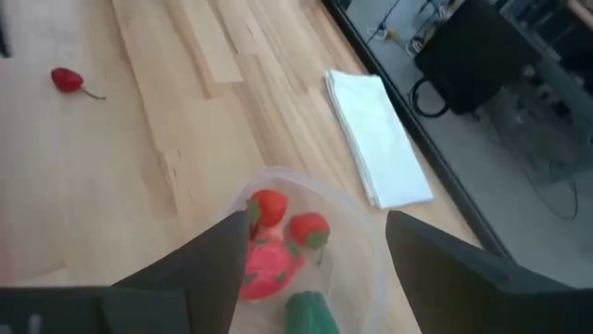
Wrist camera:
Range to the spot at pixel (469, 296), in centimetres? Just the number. 6.5
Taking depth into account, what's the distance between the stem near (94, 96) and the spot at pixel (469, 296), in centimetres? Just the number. 37.0
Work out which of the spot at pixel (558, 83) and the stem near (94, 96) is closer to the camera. stem near (94, 96)
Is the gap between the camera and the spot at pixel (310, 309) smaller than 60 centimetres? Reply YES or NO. YES
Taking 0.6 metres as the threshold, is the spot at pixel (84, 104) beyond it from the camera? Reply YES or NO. NO
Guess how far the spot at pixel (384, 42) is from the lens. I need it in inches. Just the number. 93.2
